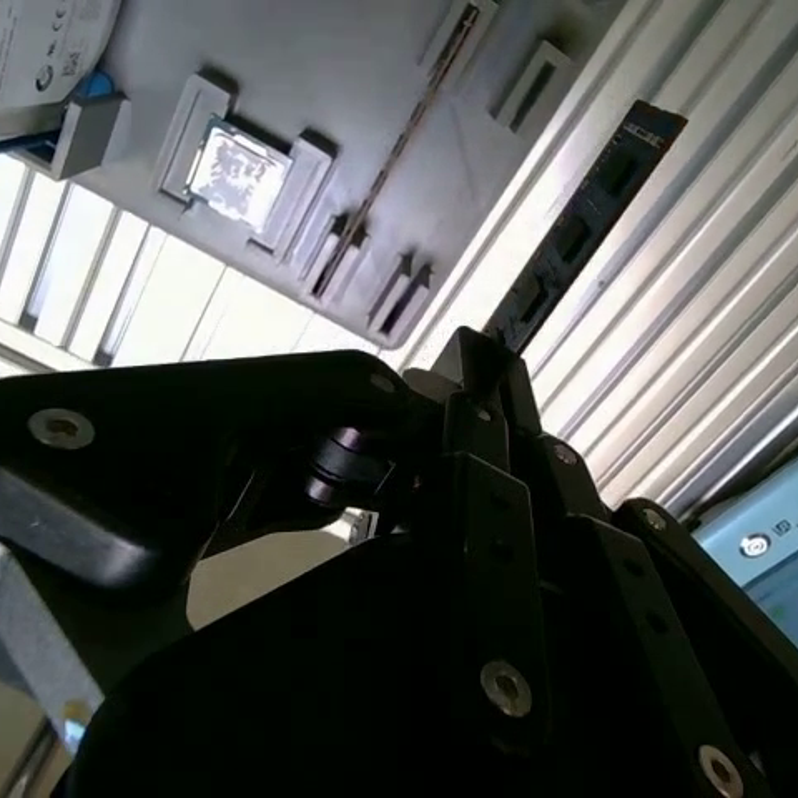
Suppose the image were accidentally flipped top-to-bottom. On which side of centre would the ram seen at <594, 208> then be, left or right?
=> right
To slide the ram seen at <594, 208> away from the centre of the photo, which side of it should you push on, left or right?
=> left
